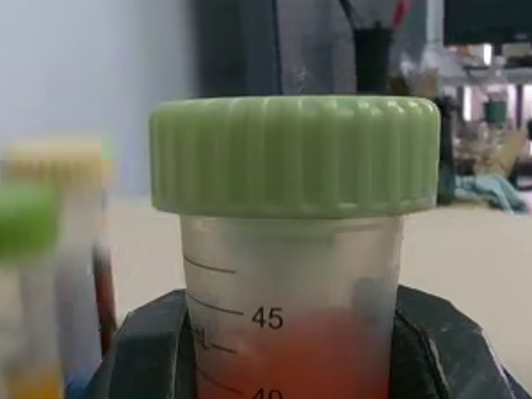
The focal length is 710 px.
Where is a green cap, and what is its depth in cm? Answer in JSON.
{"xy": [248, 157], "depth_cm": 7.1}
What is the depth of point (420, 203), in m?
0.076
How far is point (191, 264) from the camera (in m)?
0.083
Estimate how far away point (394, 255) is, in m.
0.079
